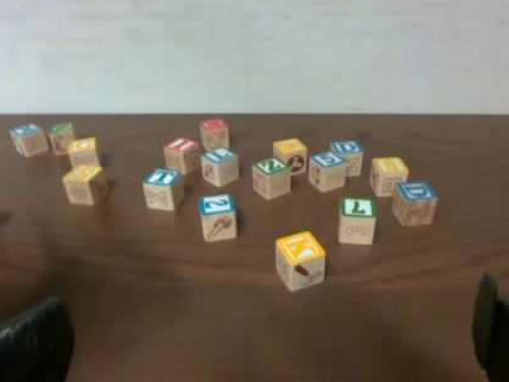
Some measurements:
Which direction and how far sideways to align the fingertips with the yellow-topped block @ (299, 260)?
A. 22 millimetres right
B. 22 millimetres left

A. 22 millimetres right

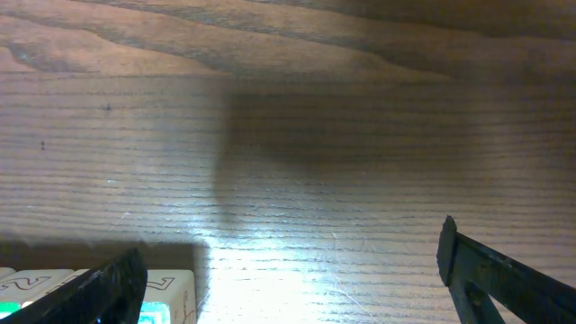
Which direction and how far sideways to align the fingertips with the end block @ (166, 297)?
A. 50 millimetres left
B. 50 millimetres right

A. 50 millimetres left

